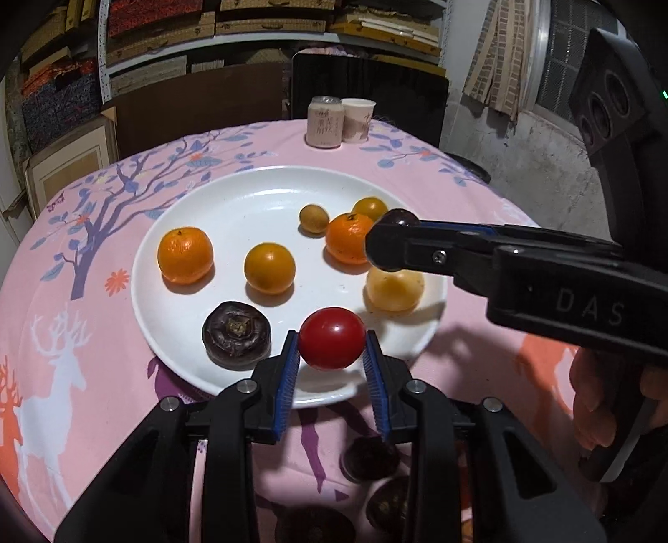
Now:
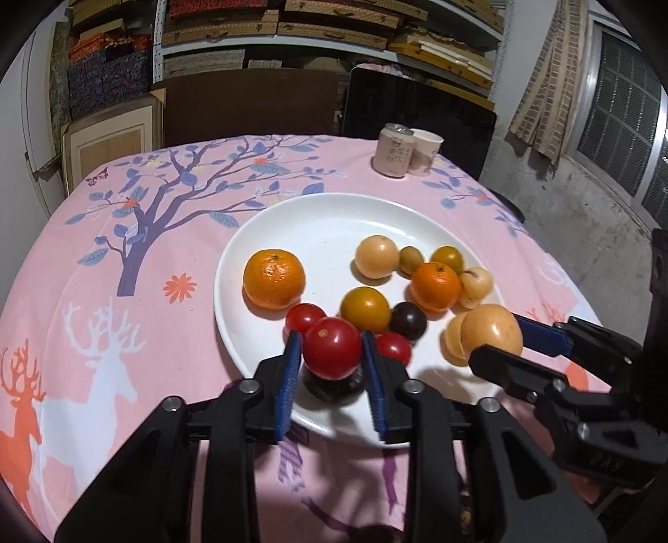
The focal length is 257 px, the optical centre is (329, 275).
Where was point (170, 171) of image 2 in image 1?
[116, 183]
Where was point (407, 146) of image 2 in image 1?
[336, 115]
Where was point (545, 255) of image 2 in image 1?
[502, 201]
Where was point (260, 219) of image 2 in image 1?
[179, 205]
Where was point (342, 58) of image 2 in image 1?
[283, 47]
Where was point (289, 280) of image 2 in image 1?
[191, 251]
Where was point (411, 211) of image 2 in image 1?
[332, 172]
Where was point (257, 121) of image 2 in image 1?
[206, 123]
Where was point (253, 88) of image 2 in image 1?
[198, 91]
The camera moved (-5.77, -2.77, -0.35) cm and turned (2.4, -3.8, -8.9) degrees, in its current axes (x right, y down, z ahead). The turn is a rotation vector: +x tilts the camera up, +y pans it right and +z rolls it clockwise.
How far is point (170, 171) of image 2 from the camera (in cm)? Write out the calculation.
Same point in image 1: (116, 183)
Lens distortion: too large to triangulate
Depth ≈ 35.9 cm
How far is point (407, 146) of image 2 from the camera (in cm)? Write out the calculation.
Same point in image 1: (336, 115)
Lens distortion: too large to triangulate
Depth ≈ 39.2 cm
